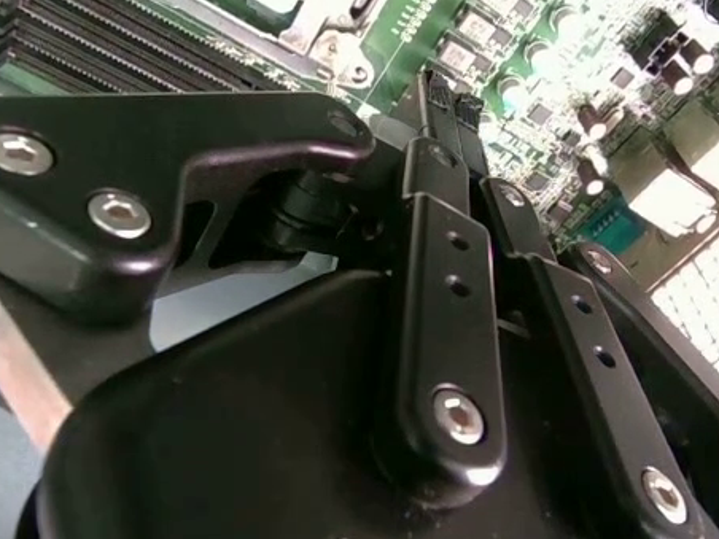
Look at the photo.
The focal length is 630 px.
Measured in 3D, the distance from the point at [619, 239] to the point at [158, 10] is 6.8 in.
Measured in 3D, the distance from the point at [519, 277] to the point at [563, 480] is 1.6 in.
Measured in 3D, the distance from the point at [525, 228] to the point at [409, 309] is 2.1 in.
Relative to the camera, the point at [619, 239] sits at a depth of 8.9 in.
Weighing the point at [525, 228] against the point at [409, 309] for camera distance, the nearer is the point at [409, 309].
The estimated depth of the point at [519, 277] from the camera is 4.4 in.
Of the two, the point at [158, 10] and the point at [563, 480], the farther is the point at [158, 10].
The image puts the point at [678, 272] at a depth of 7.9 in.
